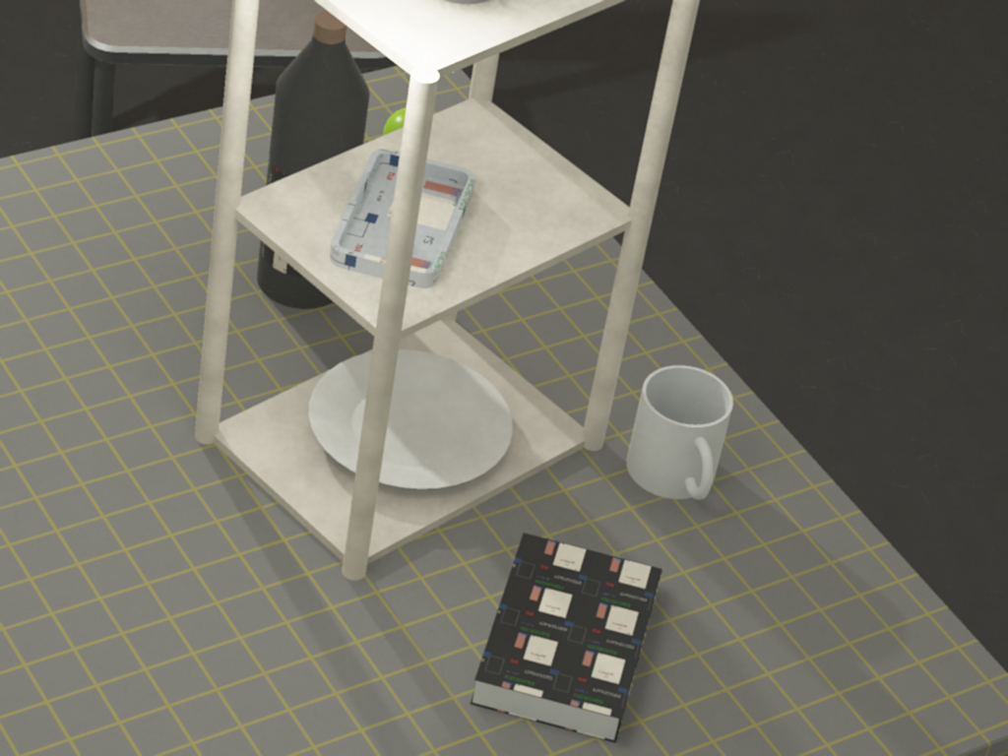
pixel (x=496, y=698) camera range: 2.40 m
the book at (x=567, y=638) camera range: 2.44 m
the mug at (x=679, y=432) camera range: 2.59 m
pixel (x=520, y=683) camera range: 2.40 m
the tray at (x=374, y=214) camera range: 2.45 m
